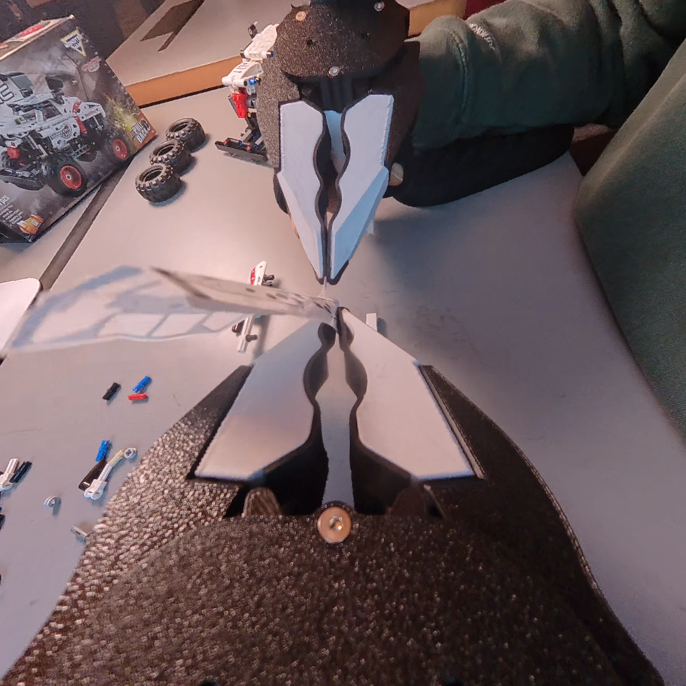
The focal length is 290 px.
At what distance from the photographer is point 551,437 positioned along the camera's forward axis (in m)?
0.172

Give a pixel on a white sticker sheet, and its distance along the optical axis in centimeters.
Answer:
(259,297), 8.6 centimeters

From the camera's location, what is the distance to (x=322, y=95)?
0.166 m

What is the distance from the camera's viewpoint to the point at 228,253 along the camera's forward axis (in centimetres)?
31.3

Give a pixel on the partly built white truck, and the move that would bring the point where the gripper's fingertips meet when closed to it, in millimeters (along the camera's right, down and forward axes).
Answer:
[247, 85], offset (-113, -290, 188)

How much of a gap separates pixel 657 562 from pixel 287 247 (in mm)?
333

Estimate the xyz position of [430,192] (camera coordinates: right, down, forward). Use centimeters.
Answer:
(8.3, -14.4, 27.4)

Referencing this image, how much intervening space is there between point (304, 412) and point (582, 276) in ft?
0.803

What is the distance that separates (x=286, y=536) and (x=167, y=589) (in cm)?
1.8

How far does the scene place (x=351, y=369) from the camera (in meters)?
0.108

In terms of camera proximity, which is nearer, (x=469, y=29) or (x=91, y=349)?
(x=469, y=29)

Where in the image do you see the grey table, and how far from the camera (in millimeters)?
[464,297], 229 millimeters

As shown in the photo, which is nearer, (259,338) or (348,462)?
(348,462)

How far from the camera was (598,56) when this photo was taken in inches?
9.07

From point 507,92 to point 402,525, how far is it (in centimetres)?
32.6

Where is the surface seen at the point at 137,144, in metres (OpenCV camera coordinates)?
(-0.335, -0.324, 0.470)

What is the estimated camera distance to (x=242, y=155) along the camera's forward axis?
38.7 centimetres

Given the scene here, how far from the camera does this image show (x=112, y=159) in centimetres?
44.8

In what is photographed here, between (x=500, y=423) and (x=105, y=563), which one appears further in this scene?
(x=500, y=423)

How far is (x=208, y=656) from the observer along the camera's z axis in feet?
0.126
